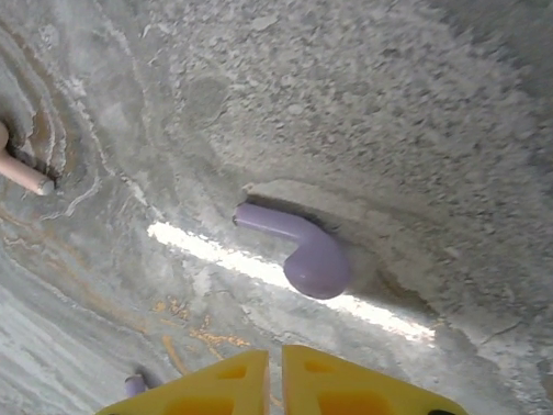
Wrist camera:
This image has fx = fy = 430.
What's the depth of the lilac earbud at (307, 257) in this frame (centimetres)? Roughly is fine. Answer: 10 cm
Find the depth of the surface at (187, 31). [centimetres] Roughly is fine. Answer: 10 cm
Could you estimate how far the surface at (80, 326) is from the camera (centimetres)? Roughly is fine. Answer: 15 cm
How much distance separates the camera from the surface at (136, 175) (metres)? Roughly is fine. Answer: 0.12 m
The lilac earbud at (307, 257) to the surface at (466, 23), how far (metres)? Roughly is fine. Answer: 0.06 m
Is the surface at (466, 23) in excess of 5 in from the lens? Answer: no
